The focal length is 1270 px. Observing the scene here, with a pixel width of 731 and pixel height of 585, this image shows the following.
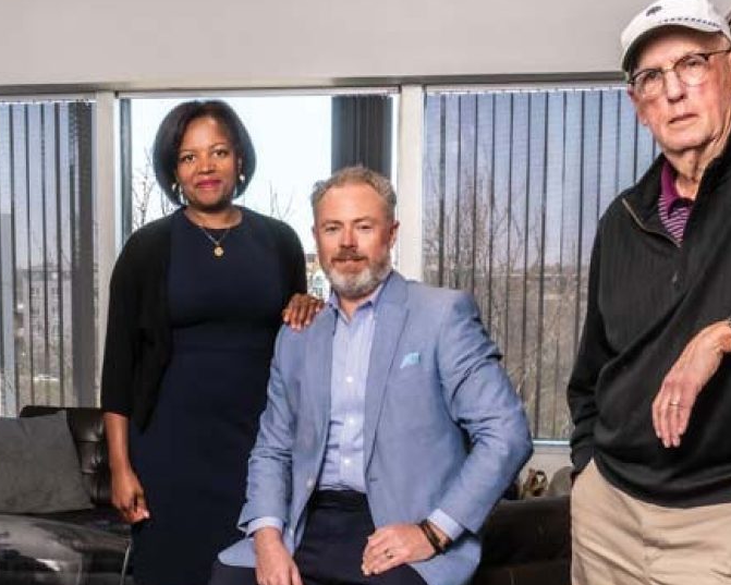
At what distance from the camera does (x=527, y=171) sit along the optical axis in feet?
17.6

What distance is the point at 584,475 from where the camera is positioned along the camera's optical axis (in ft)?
7.50

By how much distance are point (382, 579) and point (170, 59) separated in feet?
10.8

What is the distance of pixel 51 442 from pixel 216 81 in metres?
1.63

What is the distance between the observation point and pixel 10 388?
5.50 metres

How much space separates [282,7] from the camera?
522 centimetres

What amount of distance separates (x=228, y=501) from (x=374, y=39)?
9.32ft

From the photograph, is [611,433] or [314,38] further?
[314,38]

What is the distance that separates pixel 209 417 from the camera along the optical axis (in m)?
2.80

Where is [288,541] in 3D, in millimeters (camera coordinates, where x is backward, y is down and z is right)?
(-2578, 511, -156)

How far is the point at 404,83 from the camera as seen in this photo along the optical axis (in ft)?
17.4

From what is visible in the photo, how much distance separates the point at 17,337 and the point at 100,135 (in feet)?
3.13

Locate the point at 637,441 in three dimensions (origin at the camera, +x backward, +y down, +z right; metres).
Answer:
(-2.09, 0.24, 0.43)

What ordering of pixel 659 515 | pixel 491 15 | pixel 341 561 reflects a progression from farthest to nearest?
pixel 491 15 → pixel 341 561 → pixel 659 515

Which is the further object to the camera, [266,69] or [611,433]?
[266,69]

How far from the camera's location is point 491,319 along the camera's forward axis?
5.36 metres

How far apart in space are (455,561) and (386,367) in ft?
1.33

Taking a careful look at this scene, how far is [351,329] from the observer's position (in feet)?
8.73

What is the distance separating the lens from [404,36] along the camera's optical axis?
17.1 feet

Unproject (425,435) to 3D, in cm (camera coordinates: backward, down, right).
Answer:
(-256, 29, 12)

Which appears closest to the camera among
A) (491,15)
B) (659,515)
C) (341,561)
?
(659,515)

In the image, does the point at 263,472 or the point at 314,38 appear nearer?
the point at 263,472

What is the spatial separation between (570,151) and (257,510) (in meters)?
3.08
